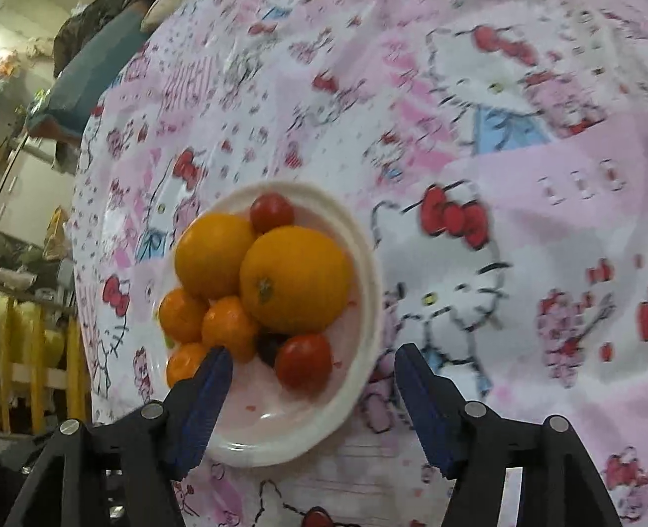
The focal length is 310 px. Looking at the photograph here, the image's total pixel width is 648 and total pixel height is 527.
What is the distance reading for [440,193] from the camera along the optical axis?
0.537 ft

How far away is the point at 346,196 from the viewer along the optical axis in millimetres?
202

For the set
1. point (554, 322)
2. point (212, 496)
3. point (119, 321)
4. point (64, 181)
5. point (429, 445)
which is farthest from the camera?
point (64, 181)

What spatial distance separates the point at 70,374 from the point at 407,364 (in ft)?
5.34

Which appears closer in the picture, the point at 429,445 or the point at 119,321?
the point at 429,445

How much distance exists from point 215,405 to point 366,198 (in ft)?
0.49

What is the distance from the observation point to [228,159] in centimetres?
26.2

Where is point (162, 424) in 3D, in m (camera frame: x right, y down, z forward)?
(-0.045, 0.044, 0.068)

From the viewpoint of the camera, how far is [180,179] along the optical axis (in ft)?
0.96

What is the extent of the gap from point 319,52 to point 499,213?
0.25 meters

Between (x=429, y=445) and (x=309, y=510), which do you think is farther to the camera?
(x=309, y=510)

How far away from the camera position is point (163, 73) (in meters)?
0.37

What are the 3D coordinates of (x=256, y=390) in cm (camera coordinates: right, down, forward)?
(-4.6, 8.6, 19.3)

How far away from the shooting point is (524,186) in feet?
0.45

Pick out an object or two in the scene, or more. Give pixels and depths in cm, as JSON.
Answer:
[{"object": "white plate", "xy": [360, 259], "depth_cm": 16.7}, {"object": "red tomato", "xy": [303, 361], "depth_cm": 15.8}]

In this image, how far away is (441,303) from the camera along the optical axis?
0.483ft

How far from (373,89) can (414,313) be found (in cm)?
17.5

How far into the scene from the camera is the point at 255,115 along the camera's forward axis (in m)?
0.26
